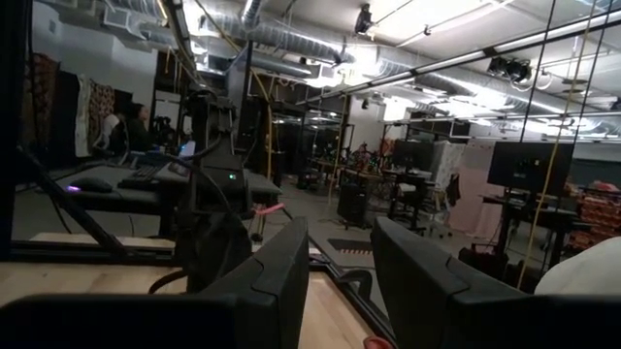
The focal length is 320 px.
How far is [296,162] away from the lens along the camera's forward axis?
19.297 feet

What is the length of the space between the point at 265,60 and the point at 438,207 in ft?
12.48

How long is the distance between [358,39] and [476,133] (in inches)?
106.74

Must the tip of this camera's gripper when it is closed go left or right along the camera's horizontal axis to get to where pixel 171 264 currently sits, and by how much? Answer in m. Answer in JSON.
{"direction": "left", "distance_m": 0.341}

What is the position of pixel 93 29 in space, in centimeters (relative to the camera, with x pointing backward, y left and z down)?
(-472.6, 332.9, -222.6)

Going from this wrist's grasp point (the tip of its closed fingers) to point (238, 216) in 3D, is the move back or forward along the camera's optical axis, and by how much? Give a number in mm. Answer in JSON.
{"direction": "forward", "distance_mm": 257}

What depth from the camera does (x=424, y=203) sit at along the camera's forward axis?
518.3 cm

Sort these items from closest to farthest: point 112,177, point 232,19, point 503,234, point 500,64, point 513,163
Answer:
point 112,177, point 513,163, point 503,234, point 232,19, point 500,64

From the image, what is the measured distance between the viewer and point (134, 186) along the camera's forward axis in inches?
44.27

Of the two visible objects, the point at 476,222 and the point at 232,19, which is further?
the point at 476,222

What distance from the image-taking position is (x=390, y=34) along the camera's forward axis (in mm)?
4477

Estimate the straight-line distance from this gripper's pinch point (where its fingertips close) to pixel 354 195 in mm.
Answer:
4808

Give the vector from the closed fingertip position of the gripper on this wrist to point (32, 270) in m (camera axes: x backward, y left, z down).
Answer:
(-0.502, 0.560, 0.167)

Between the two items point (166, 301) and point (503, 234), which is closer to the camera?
point (166, 301)

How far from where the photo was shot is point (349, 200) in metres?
4.91

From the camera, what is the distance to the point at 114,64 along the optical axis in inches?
193.35

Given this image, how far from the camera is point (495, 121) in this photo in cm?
553.4

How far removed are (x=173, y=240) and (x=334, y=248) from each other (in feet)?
9.39

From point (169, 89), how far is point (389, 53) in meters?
3.56

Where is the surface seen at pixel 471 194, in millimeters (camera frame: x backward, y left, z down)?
(-5186, -2613, 301)

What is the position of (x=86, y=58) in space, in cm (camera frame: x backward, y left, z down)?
(-473.0, 343.4, -178.6)

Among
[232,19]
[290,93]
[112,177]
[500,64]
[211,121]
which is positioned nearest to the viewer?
[211,121]

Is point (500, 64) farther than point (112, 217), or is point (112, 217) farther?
point (500, 64)

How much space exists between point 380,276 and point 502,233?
3.46m

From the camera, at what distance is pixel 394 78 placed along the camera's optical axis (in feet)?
16.25

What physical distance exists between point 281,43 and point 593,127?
17.008 ft

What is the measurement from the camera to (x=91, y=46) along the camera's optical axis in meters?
4.75
